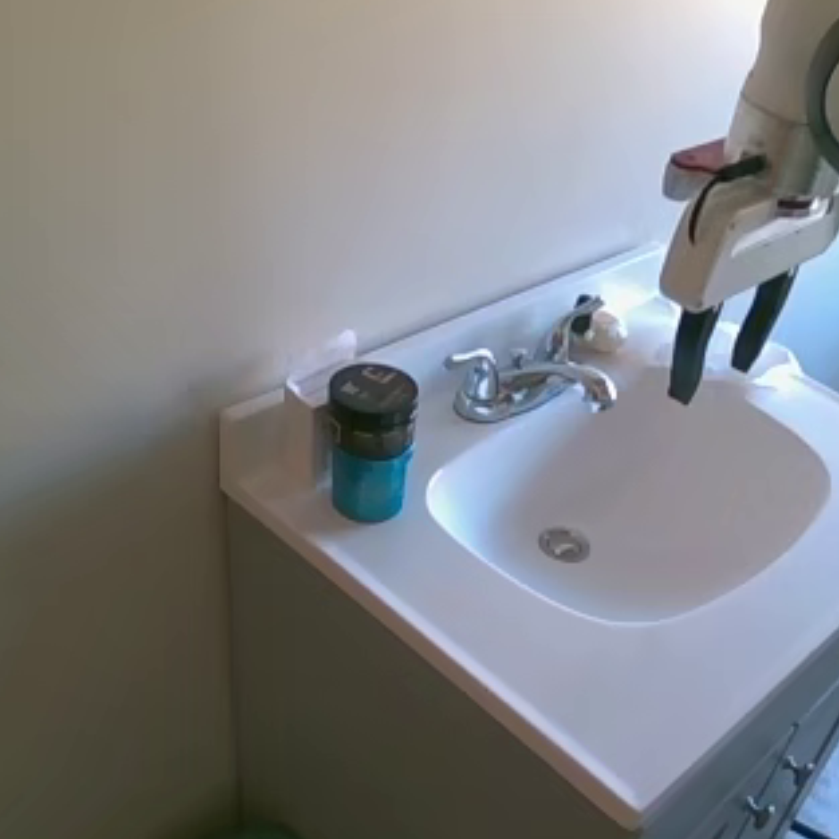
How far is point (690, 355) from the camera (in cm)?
79.0
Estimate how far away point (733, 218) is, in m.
0.689
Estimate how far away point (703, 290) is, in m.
0.714
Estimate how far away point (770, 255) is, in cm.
76.1
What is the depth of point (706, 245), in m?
0.695
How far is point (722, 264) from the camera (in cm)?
71.3
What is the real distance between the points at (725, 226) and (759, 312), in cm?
16.8
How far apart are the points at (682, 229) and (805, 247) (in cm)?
14.7
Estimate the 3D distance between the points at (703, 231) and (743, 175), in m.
0.046
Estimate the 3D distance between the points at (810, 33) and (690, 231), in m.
0.134
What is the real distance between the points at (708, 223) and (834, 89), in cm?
13.0
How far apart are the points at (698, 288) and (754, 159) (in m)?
0.092
